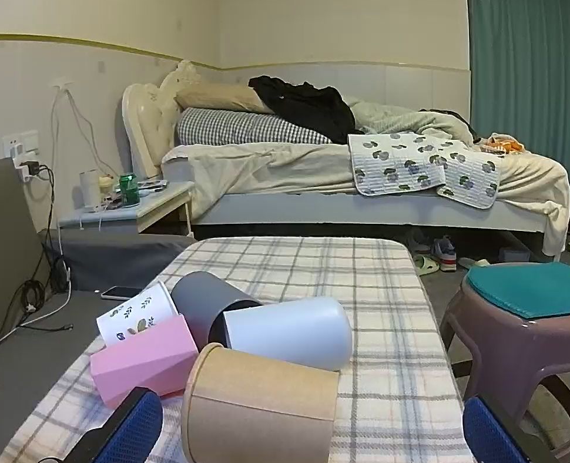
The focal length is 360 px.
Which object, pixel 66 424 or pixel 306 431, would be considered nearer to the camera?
pixel 306 431

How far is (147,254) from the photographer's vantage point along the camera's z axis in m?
0.919

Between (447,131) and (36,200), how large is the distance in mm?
1869

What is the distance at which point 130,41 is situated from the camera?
1.588 meters

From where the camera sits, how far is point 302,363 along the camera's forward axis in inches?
10.80

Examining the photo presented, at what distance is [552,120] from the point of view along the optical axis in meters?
2.570

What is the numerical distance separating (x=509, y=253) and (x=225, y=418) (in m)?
1.915

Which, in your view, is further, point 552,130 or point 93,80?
point 552,130

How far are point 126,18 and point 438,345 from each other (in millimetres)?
1976

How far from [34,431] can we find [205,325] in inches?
7.88

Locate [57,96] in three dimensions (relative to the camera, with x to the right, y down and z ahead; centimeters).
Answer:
(-87.7, -55.5, 113.8)

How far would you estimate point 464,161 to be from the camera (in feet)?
4.693

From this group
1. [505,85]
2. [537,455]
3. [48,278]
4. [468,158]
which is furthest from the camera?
[505,85]

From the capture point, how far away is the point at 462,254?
1.716 meters

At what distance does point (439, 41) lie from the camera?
257.9 centimetres

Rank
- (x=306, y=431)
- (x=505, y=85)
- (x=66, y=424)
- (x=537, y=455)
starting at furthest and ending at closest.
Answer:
1. (x=505, y=85)
2. (x=66, y=424)
3. (x=306, y=431)
4. (x=537, y=455)

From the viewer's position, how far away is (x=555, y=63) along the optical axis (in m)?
2.395

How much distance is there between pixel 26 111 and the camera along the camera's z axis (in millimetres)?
987

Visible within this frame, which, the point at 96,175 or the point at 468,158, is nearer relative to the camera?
the point at 96,175

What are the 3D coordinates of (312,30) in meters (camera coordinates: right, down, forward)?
(0.193, -1.717, 2.729)

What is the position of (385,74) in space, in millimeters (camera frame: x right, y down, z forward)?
(799, -1335, 2744)

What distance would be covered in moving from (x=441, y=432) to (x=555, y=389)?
757 mm

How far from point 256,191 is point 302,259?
1.071 metres
